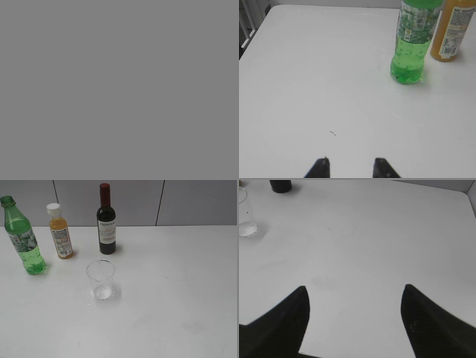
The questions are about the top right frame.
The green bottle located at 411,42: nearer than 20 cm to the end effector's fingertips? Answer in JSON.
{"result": false}
